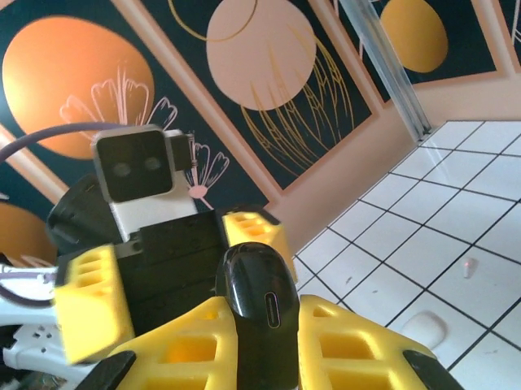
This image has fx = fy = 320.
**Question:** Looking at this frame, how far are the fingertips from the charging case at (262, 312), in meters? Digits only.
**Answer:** 0.014

